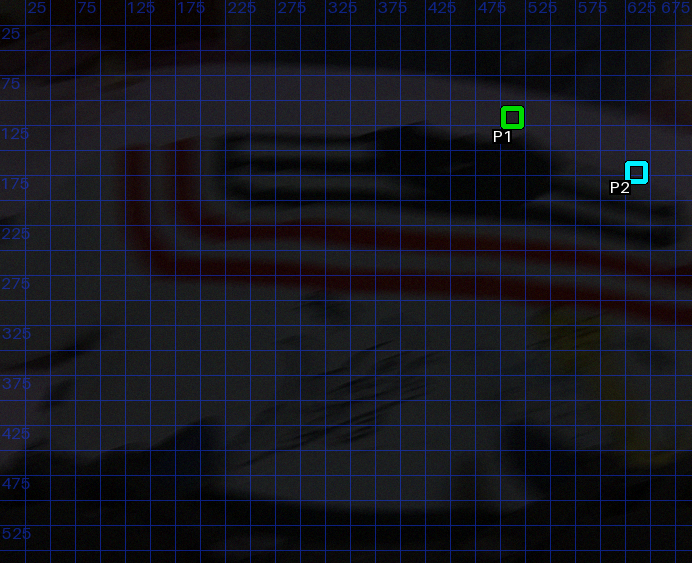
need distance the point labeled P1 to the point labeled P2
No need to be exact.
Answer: Around 0.14 meters.
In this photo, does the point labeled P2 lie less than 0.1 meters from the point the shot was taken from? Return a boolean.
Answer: False
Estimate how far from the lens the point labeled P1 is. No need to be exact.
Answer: Around 0.40 meters.
